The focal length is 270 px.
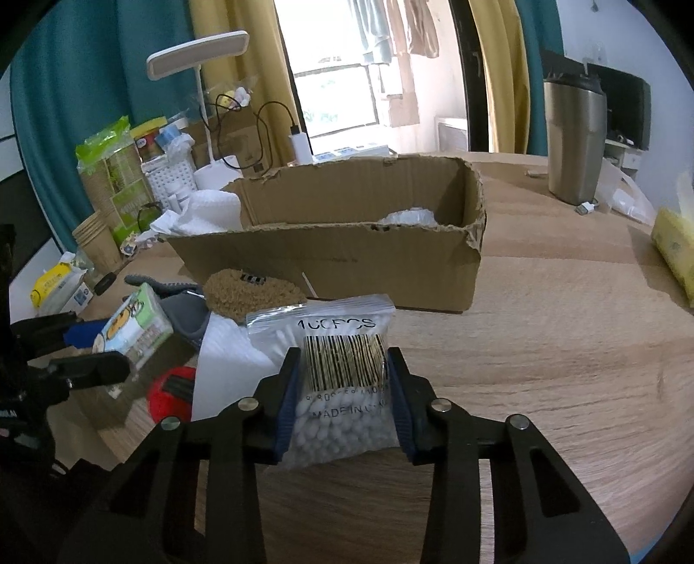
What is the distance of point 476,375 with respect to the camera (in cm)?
12.9

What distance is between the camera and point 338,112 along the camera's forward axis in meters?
2.010

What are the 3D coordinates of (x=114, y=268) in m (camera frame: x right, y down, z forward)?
(-0.414, -0.027, 0.354)

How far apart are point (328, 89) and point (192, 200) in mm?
2282

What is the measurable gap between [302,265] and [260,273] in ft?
0.146

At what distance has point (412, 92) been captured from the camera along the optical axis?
1902 mm

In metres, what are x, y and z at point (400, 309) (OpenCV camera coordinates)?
(0.039, 0.017, 0.179)

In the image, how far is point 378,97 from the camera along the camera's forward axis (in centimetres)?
194.8

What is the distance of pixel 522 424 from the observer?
61 mm

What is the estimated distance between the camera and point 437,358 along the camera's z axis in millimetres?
144

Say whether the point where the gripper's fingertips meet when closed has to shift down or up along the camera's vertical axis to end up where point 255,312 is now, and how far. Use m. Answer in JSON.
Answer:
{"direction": "up", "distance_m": 0.020}

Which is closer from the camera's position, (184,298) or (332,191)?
(184,298)

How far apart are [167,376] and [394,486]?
5.45 inches

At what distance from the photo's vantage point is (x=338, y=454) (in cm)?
9.8

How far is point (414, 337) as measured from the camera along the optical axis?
0.159 meters

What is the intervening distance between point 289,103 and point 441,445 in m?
0.689

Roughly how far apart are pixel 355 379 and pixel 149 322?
11.0 centimetres

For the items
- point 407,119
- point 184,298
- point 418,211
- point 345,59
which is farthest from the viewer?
point 407,119

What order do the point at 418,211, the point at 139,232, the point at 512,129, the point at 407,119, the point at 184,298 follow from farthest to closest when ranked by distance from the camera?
1. the point at 407,119
2. the point at 512,129
3. the point at 139,232
4. the point at 418,211
5. the point at 184,298

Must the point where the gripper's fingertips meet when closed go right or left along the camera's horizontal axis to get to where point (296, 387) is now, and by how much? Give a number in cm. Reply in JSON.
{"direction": "left", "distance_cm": 1.9}

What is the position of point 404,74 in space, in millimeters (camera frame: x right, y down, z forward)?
(535, -1836, 1773)

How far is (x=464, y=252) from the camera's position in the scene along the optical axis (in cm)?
12.6

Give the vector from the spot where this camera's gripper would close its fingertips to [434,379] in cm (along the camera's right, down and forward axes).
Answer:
(4.9, 1.6, 0.5)

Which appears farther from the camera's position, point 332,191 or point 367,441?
point 332,191

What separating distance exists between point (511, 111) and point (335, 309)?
0.993 meters

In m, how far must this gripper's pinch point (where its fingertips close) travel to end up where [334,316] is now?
0.021

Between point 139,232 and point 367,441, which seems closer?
point 367,441
